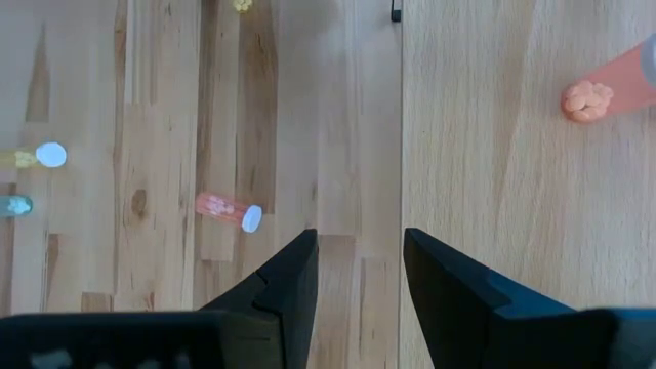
Q1. In pixel coordinates where y counts downward from the top row, which of the pink bottle at pixel x=616, y=90 or the white cap at pixel x=251, y=220 has the larger y value?
a. the pink bottle b. the white cap
A1. b

Q2. If the pink bottle at pixel x=616, y=90 and the white cap at pixel x=251, y=220 got mixed up and traded places, where would the white cap at pixel x=251, y=220 sit relative to the pink bottle at pixel x=616, y=90 afterward, left or right?
a. left b. right
A2. b

Q3. Which of the pink bottle at pixel x=616, y=90 or the white cap at pixel x=251, y=220 could the wrist camera touch with a longer straight move?
a. the pink bottle b. the white cap
A3. b

Q4. Tracing a straight line with your finger from the white cap at pixel x=251, y=220 toward the pink bottle at pixel x=616, y=90, do you move right or left?
a. left b. right
A4. b

